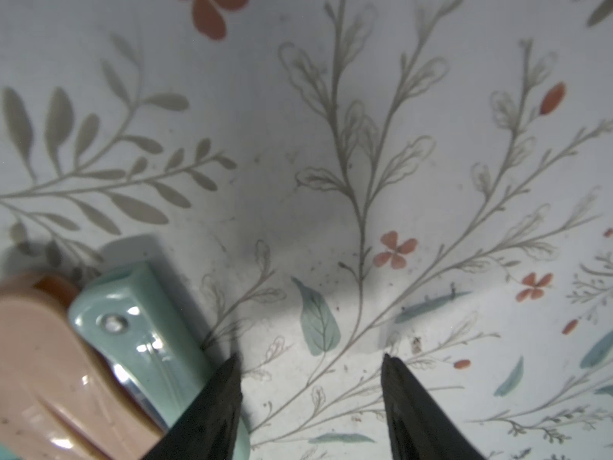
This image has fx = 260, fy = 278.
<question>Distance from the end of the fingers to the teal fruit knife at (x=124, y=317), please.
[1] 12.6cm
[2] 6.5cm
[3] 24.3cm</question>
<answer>[2] 6.5cm</answer>
